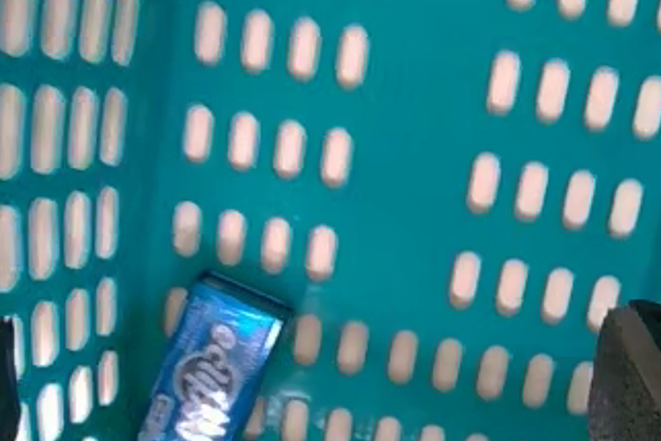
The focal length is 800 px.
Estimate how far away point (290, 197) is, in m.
0.31
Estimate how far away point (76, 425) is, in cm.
28.7
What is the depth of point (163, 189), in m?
0.31
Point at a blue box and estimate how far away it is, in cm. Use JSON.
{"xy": [210, 380], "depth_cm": 30.3}
